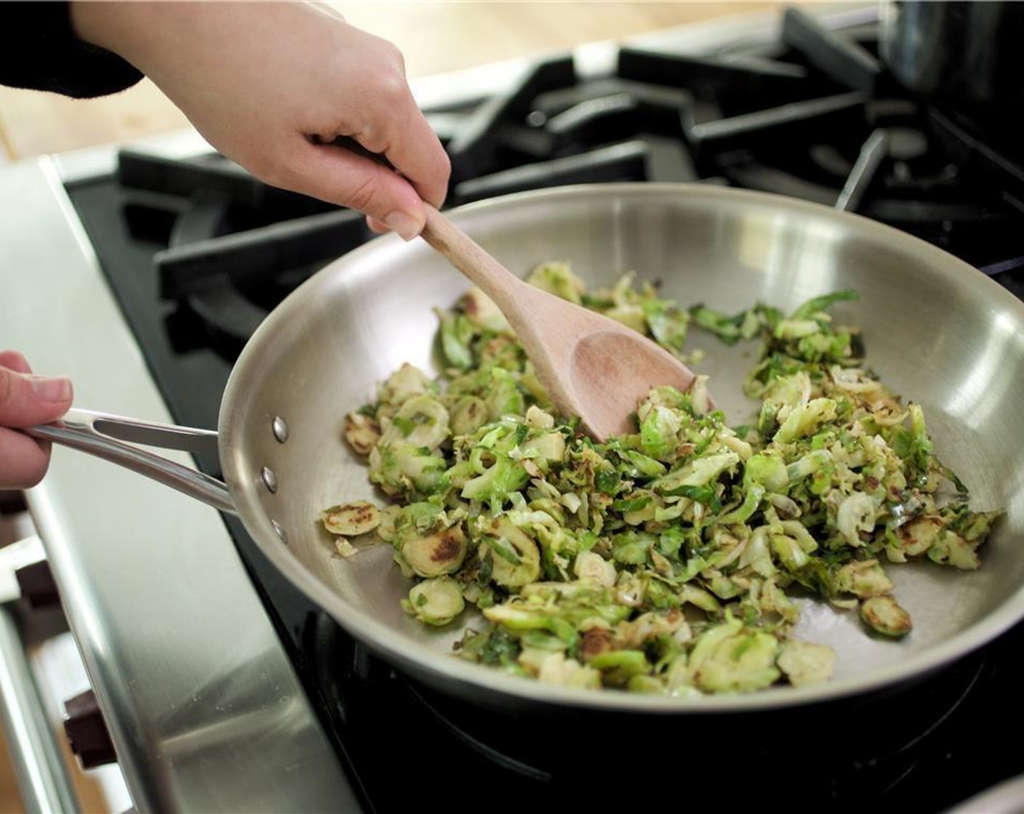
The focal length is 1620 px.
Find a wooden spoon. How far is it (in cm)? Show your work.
Position in the image: (566, 341)
Opposite edges: (425, 227), (640, 400)
Size in pixels = sqrt((640 - 425)**2 + (400 - 227)**2) = 276 px
Actual size ~ 11.5 cm
Depth = focal length * actual size / size in pixels = 1620 * 11.5 / 276 = 67.5 cm
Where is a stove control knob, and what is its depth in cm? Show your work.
Position in the image: (88, 731)
Opposite edges: (76, 695), (100, 765)
Size in pixels = sqrt((100 - 76)**2 + (765 - 695)**2) = 74 px
Actual size ~ 2.8 cm
Depth = focal length * actual size / size in pixels = 1620 * 2.8 / 74 = 61.3 cm
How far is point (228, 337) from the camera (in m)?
0.719
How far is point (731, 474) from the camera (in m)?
0.633
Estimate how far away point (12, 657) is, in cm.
62.6
